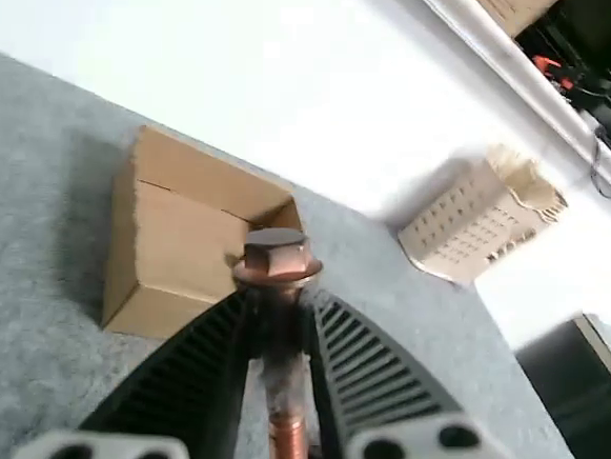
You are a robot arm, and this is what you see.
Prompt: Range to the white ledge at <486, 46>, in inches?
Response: Roughly 17.8 inches.

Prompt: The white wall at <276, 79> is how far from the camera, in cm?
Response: Roughly 45.5 centimeters.

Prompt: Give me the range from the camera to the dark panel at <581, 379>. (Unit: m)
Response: Roughly 1.135 meters.

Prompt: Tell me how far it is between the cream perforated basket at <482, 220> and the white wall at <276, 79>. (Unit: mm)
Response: Roughly 306 millimeters.

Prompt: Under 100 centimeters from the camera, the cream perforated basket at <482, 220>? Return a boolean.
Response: True

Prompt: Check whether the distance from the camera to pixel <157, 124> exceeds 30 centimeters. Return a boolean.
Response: True

